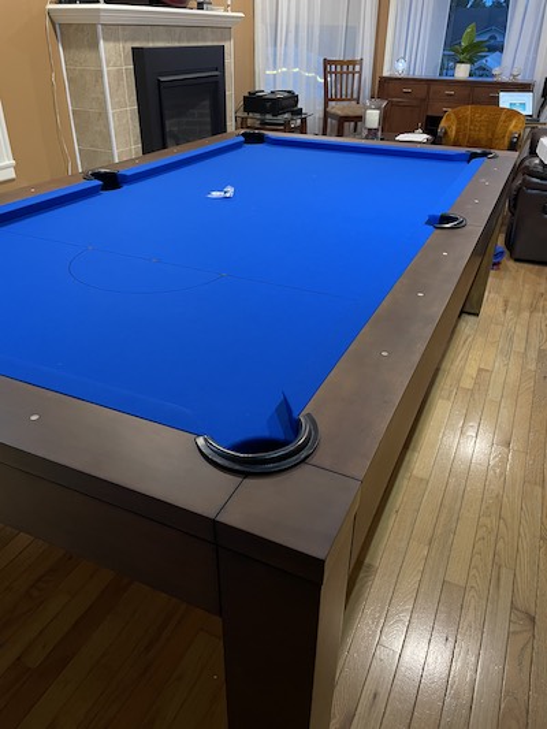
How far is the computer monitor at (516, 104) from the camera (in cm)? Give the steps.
Opposite edges: (498, 104), (533, 104)
Physical size ≈ 29.9 cm
Size in the image = 533 − 498 = 35 px
Focal length ≈ 570 px
Distance = focal length × physical size ÷ size in the image = 570 × 29.9 ÷ 35 = 486.9 cm
